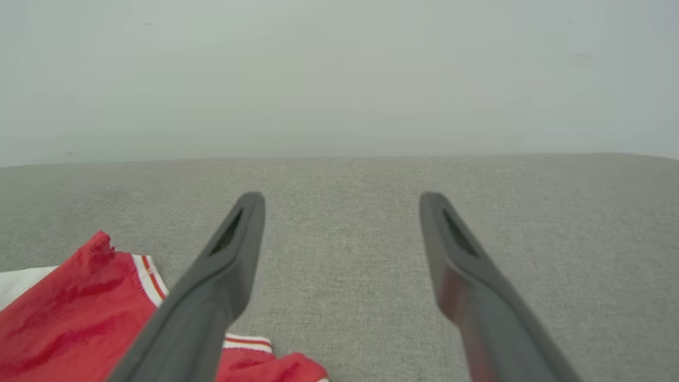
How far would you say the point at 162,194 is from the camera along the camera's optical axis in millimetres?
455

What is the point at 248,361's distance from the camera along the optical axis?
0.24m

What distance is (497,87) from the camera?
0.58m

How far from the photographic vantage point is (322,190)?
43.0 centimetres

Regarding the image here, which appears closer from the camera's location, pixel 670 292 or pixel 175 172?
pixel 670 292

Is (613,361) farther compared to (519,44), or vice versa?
(519,44)

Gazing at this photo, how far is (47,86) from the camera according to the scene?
683mm

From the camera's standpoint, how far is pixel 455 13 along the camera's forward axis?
0.54 m

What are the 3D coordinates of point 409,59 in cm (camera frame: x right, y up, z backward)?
(10.5, 19.8, -57.9)

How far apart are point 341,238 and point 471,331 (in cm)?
28.4

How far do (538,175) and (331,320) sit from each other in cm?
28.7

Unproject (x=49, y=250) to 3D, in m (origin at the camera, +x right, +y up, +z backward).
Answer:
(-0.291, -0.059, -0.383)

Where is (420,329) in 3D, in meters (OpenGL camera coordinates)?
(0.056, -0.097, -0.276)

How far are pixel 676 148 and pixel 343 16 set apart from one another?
1.853 feet

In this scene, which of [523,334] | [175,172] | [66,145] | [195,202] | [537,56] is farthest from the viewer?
[66,145]

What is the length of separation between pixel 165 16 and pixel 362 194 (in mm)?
436

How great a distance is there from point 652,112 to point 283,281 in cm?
61.3

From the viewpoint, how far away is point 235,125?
2.223ft

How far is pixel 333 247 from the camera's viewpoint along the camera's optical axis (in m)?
0.35

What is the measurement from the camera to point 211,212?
41.1cm

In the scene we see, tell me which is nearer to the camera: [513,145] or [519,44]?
[519,44]

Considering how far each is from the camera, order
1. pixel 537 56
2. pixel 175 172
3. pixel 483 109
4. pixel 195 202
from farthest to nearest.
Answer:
1. pixel 483 109
2. pixel 537 56
3. pixel 175 172
4. pixel 195 202

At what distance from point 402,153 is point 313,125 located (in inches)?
6.25
